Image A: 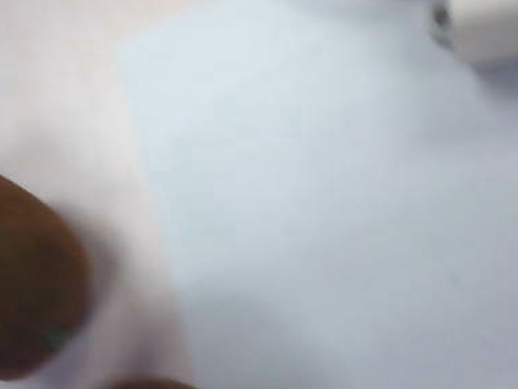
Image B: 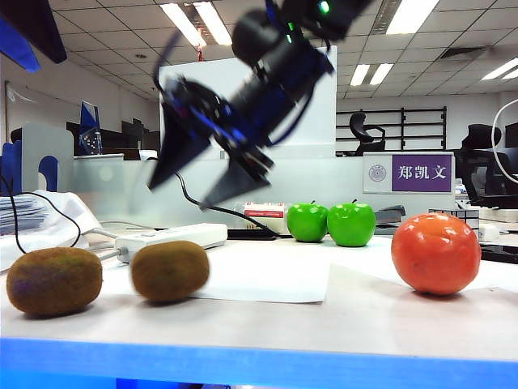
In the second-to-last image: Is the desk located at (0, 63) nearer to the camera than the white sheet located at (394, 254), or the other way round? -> white sheet
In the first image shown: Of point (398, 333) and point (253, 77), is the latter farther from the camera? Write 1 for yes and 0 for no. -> 1
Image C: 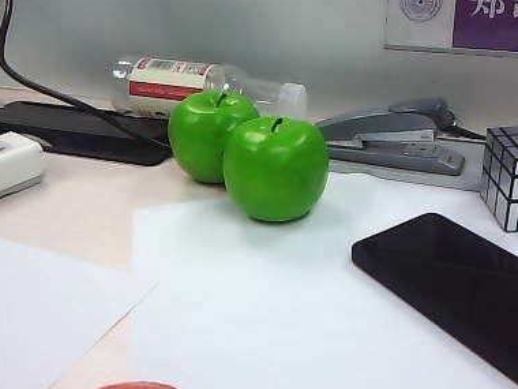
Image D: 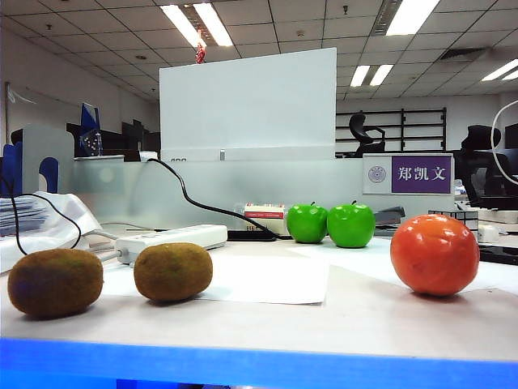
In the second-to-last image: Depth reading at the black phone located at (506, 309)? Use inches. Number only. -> 13.8
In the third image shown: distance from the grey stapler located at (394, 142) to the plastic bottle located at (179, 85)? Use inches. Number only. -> 8.8
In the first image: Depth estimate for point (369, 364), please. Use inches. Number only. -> 7.3
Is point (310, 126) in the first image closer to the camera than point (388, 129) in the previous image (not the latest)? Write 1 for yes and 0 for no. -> 1
